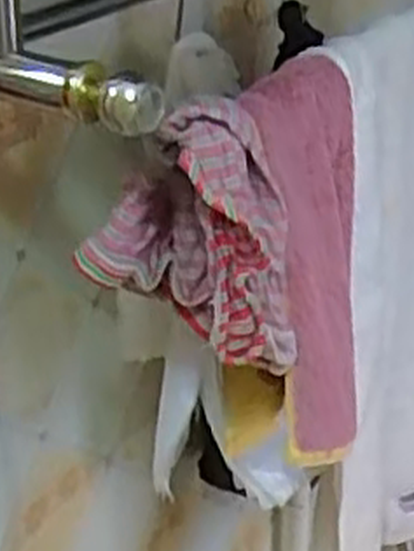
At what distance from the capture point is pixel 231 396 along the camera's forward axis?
25.09 inches

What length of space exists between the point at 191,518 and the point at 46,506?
269 mm

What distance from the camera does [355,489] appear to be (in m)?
0.778

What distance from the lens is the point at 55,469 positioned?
29.51 inches

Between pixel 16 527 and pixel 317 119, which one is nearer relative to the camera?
pixel 317 119

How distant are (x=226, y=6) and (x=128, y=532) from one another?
0.453m

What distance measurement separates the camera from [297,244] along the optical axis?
1.829 ft

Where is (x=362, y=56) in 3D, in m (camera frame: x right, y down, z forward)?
(0.100, -0.140, 0.646)

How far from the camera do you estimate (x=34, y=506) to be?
0.736 meters

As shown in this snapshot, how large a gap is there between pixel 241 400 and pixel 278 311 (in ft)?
0.391

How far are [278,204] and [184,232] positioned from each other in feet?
0.179

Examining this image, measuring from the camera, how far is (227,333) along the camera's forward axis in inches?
20.63

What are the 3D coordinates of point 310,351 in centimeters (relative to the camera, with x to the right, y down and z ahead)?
(5.8, 4.2, 56.4)

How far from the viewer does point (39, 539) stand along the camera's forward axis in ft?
2.476

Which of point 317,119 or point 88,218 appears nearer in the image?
point 317,119

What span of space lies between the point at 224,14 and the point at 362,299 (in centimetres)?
30.4

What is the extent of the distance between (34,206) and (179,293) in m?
0.154

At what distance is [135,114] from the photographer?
1.412 feet

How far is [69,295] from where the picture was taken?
0.709 meters

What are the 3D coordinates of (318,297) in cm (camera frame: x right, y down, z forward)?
(6.3, 1.2, 56.8)
